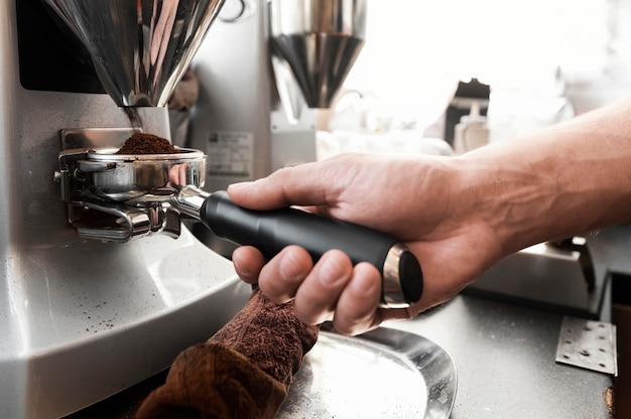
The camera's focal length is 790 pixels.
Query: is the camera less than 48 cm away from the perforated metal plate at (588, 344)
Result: No.
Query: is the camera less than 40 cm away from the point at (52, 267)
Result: No.
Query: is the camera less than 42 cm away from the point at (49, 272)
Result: No.
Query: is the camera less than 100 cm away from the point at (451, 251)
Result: Yes.
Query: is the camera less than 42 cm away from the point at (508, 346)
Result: No.
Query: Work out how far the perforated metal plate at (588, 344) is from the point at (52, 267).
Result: 57.3 cm.
